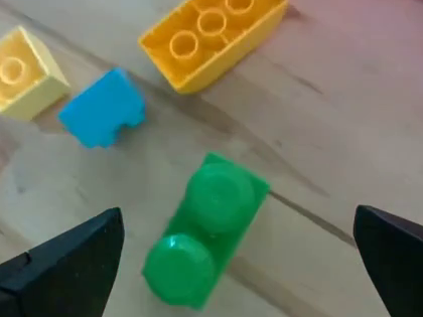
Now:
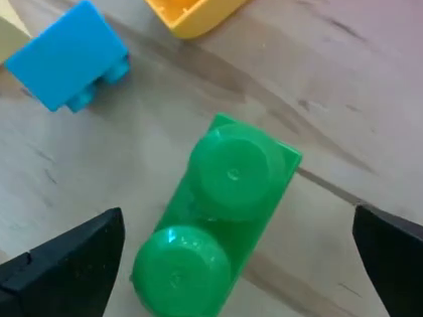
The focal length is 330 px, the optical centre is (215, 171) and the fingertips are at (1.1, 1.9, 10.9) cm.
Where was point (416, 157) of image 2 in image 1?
[361, 185]
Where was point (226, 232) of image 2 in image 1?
[214, 241]
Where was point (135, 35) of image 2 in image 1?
[151, 86]
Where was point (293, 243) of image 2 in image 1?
[267, 250]
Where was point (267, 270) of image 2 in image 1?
[247, 271]
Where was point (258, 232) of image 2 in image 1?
[236, 241]
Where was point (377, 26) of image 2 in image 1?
[334, 83]
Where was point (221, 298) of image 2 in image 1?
[207, 288]
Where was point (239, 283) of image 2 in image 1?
[223, 278]
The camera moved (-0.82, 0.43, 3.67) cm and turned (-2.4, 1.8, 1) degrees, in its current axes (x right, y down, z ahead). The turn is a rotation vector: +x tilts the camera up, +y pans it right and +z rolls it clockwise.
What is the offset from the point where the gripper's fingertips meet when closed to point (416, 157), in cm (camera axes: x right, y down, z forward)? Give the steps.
Same point in image 1: (361, 185)
Lens distortion: small
Without the rotation = (361, 185) rotated by (2.4, -1.8, -1) degrees = (349, 169)
Shift in x = 349 - 416 = -67 px
Pixels from centre = 349 - 215 = 134 px
Depth = (focal length × move right - pixels from centre × move ahead) / shift = (330 × (-0.82) - 134 × 3.67) / (-67) = (-270.6 - 491.78) / (-67) = -762.38 / (-67) = 11.4 cm
Right of the camera = (x - centre x) × depth / focal length = (416 - 215) × 11.4 / 330 = 6.9 cm
Down from the camera = (y - centre y) × depth / focal length = (157 - 171) × 11.4 / 330 = -0.5 cm
Offset = (right, down, depth) - fingertips = (6.9, -0.5, 11.4) - (1.1, 1.9, 10.9) = (5.8, -2.4, 0.5) cm
Between the fingers? no
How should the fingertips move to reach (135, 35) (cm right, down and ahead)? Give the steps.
Same point in image 1: (151, 86)
Lens distortion: small
Without the rotation = (151, 86) rotated by (2.4, -1.8, -1) degrees = (138, 72)
Shift in y = 72 - 35 = 37 px
Pixels from centre = 72 - 171 = -99 px
Depth = (focal length × move down - pixels from centre × move ahead) / shift = (330 × 0.43 - (-99) × 3.67) / 37 = (141.9 - (-363.33)) / 37 = 505.23 / 37 = 13.7 cm
Right of the camera = (x - centre x) × depth / focal length = (135 - 215) × 13.7 / 330 = -3.3 cm
Down from the camera = (y - centre y) × depth / focal length = (35 - 171) × 13.7 / 330 = -5.6 cm
Offset = (right, down, depth) - fingertips = (-3.3, -5.6, 13.7) - (1.1, 1.9, 10.9) = (-4.4, -7.5, 2.8) cm
Between the fingers? no
